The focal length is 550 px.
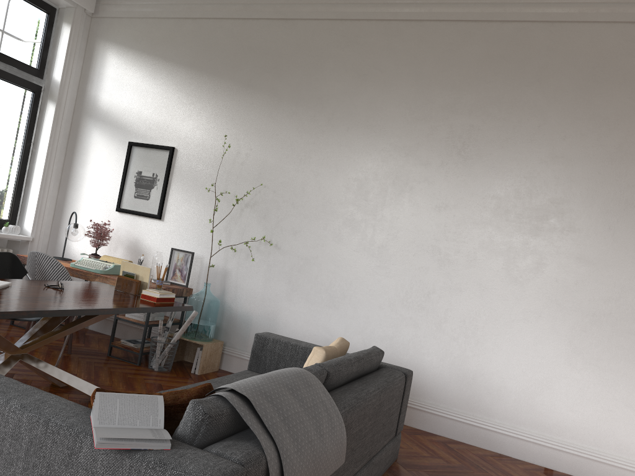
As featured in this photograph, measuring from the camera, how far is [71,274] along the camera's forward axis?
17.9 ft

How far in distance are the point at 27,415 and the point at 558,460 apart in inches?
158

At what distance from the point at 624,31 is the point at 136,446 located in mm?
4758

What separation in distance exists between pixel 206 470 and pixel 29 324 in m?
4.39

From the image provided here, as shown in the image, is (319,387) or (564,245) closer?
(319,387)

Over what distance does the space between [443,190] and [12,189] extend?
16.2ft

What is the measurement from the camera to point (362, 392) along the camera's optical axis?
2.99 meters

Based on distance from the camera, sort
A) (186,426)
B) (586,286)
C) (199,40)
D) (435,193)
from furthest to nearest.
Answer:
1. (199,40)
2. (435,193)
3. (586,286)
4. (186,426)

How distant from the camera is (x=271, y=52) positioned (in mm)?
5700

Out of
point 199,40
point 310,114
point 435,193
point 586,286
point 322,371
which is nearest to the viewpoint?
point 322,371

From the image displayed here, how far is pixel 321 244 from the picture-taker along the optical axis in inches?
209

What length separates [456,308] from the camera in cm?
480

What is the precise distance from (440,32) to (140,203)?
11.9ft

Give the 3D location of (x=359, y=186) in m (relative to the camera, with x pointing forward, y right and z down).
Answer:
(5.22, 0.40, -0.61)

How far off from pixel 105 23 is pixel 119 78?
75cm

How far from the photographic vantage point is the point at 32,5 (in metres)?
6.27

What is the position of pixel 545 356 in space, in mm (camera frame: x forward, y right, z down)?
(4496, 1864, 873)

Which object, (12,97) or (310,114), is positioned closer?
(310,114)

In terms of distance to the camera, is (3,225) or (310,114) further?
(3,225)

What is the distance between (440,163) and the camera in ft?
16.2

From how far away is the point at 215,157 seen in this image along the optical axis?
586 cm

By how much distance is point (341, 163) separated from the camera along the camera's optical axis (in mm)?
5309

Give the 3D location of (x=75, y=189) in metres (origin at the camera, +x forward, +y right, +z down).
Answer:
(6.58, -2.89, -0.72)
